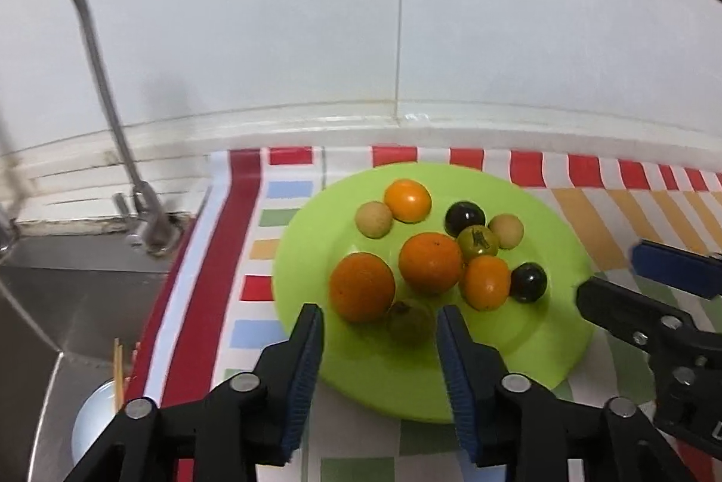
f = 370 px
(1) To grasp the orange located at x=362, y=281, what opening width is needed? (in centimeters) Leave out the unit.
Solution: 3.8
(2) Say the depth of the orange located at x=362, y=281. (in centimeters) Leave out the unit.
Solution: 20.1
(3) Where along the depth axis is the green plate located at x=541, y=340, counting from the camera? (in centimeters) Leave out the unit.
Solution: 20.0
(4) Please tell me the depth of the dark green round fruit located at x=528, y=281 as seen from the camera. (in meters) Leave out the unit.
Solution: 0.218
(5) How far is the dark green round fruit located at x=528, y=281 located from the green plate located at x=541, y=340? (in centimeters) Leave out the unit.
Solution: 3.9
